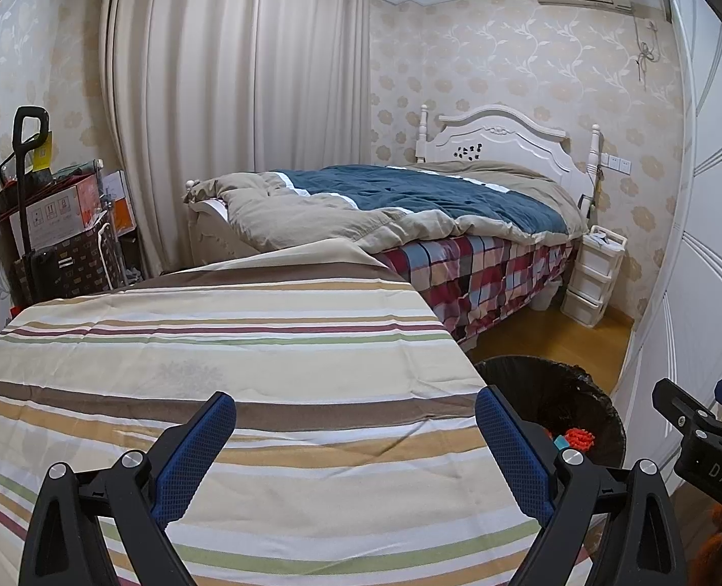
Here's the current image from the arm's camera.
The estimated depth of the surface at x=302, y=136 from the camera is 83.9in.
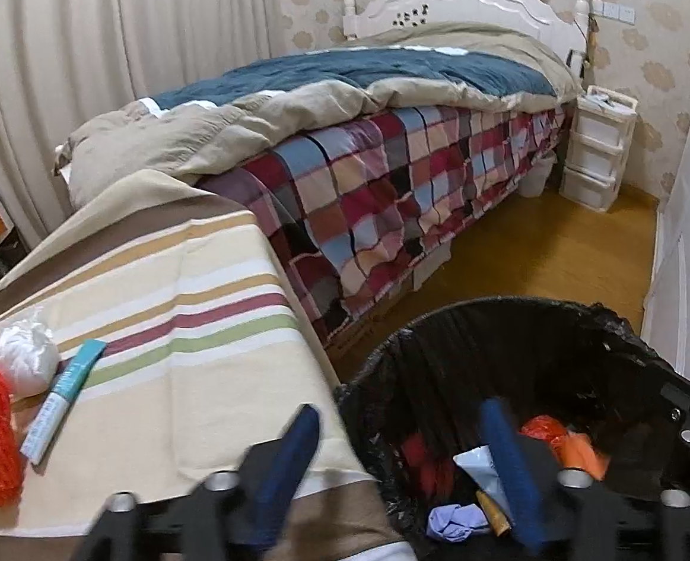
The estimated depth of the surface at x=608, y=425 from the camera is 9.8in.
